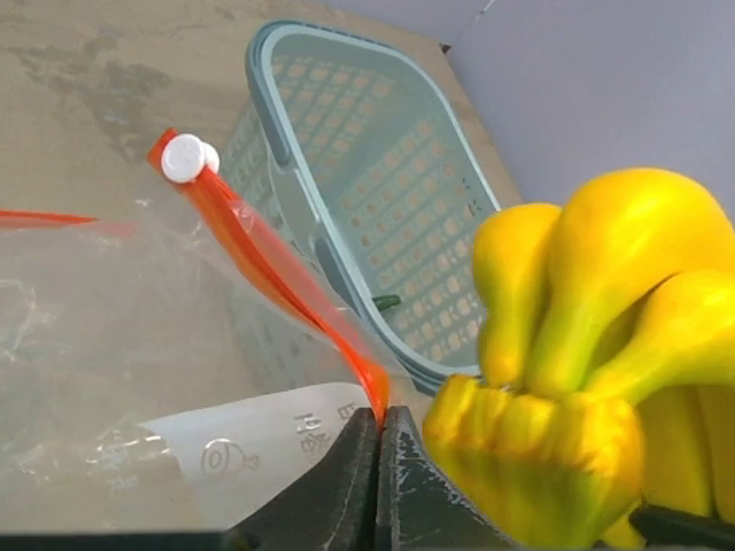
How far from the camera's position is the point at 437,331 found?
1.814 ft

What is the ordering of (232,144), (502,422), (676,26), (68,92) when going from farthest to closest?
(676,26) → (68,92) → (232,144) → (502,422)

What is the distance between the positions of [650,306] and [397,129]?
434mm

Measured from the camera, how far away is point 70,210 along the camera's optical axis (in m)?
0.481

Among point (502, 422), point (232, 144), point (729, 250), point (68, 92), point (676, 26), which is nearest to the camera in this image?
point (502, 422)

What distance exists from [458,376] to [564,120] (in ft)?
2.701

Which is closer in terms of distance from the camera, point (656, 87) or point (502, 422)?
point (502, 422)

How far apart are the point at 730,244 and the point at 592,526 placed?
4.10 inches

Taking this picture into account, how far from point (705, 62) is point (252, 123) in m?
0.611

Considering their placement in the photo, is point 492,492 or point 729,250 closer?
point 492,492

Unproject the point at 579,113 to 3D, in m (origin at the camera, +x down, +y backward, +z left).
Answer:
(-0.231, -0.888, -0.304)

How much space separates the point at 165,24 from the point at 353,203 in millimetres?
261

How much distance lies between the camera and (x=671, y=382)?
154mm

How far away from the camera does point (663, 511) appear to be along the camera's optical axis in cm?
24.6

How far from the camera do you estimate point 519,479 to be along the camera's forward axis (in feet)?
0.478

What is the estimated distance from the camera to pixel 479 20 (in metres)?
1.011

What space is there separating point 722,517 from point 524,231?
16.0cm

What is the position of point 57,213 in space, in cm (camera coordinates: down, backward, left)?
(-4.4, -47.4, 22.4)

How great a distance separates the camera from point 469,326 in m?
0.528

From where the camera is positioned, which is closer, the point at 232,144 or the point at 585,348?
the point at 585,348

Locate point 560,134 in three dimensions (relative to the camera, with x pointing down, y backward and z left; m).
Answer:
(-0.206, -0.911, -0.283)

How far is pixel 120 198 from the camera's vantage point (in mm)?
512

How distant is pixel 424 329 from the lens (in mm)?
564
